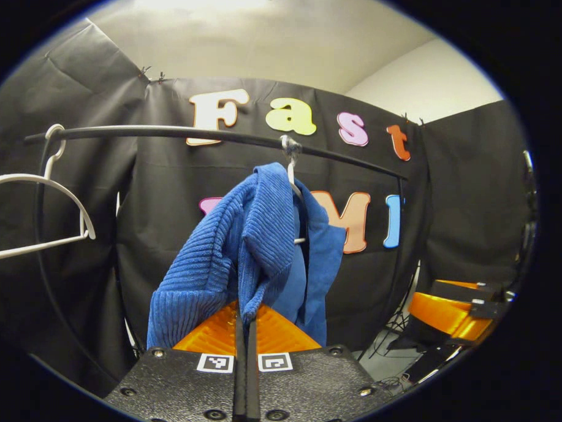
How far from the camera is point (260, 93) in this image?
2.462 ft

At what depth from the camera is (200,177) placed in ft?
2.138

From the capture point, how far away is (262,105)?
73.9 cm

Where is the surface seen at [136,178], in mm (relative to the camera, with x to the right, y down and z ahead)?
(-503, -134, 548)

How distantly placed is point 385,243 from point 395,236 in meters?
0.082

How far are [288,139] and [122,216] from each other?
620 mm

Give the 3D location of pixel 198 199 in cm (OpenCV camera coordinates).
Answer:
(-29.0, -4.6, 64.5)

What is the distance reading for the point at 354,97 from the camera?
1.861 meters

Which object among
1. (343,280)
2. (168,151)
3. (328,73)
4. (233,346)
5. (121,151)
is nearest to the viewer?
(233,346)

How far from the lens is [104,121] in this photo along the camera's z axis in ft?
1.202

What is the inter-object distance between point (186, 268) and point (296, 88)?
1043 millimetres

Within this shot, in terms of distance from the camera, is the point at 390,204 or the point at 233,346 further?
the point at 390,204

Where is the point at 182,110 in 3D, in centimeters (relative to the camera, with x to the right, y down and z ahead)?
(-39.0, -48.5, 64.3)

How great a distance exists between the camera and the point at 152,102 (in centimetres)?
60.7

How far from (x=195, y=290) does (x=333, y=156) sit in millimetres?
348

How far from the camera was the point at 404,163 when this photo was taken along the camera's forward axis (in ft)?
3.170

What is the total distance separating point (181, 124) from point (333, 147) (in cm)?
64.7

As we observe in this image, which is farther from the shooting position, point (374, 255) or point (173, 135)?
point (374, 255)

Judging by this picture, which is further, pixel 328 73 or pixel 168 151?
pixel 328 73

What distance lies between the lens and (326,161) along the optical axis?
77.8 cm

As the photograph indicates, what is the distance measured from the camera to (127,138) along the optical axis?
1.620 feet

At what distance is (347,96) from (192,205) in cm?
105.8

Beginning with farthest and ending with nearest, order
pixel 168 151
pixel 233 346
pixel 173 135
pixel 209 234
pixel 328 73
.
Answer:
pixel 328 73 → pixel 168 151 → pixel 173 135 → pixel 209 234 → pixel 233 346
